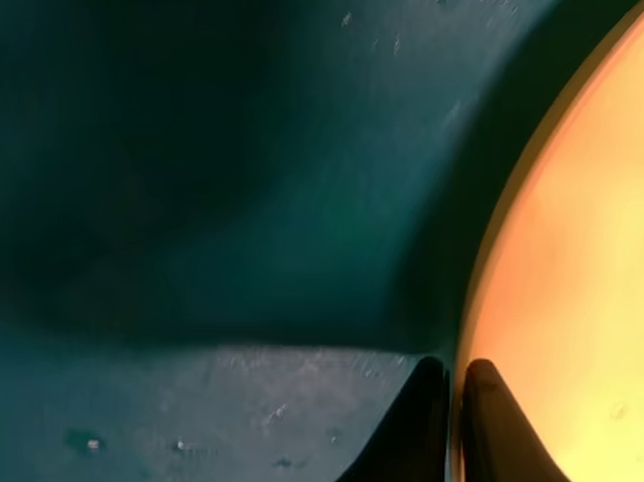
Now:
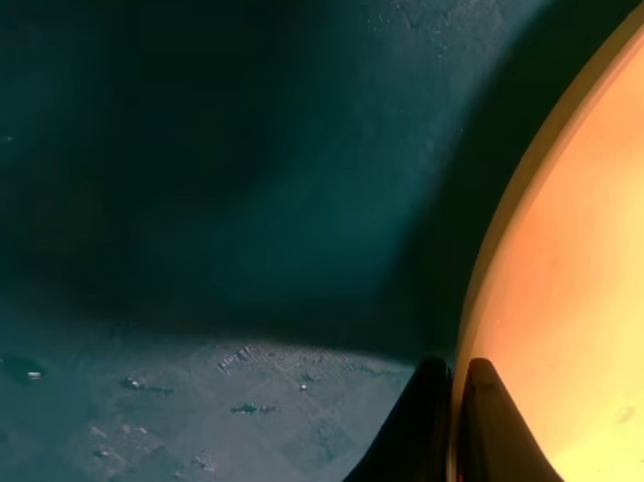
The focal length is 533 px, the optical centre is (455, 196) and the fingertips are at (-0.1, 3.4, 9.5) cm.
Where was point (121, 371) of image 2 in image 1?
[169, 434]
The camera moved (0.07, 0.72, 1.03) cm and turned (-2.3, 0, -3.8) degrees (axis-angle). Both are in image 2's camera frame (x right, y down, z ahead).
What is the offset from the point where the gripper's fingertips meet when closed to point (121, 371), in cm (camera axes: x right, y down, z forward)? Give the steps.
In image 1: (169, 434)
Lens distortion: small
Without the rotation = (169, 434) rotated by (2.3, 0, 3.8) degrees = (159, 390)
Disparity in x = 159 − 121 = 38 px
Pixels from centre = 159 − 455 = -296 px
Depth = (focal length × move right − pixels from centre × move ahead) / disparity = (533 × 0.07 − (-296) × 1.03) / 38 = (37.31 − (-304.88)) / 38 = 342.19 / 38 = 9.0 cm
Right of the camera = (x − centre x) × depth / focal length = (121 − 455) × 9.0 / 533 = -5.6 cm
Down from the camera = (y − centre y) × depth / focal length = (371 − 196) × 9.0 / 533 = 3.0 cm
From the fingertips = (right, down, depth) − fingertips = (-5.6, 3.0, 9.0) − (-0.1, 3.4, 9.5) = (-5.5, -0.4, -0.5) cm
Would closing now pinch that exact spot? no
